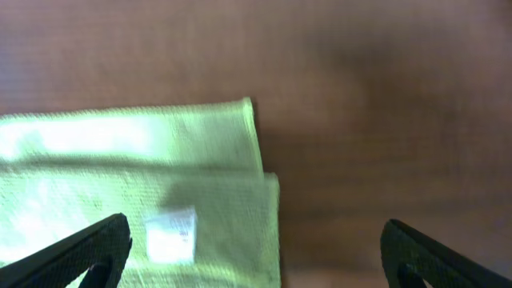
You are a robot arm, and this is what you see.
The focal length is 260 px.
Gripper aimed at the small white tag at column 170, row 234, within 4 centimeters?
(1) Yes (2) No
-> (2)
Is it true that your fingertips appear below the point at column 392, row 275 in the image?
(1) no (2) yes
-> (1)
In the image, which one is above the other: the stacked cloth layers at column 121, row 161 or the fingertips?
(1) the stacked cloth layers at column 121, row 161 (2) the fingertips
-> (1)
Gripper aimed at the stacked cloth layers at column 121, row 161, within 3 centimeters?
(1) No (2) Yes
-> (1)
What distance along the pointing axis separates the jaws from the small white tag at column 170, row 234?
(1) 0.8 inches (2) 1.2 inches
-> (2)
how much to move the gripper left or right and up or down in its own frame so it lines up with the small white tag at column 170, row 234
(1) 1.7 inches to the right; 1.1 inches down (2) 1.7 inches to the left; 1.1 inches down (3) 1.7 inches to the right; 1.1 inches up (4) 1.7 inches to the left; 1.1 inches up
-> (2)
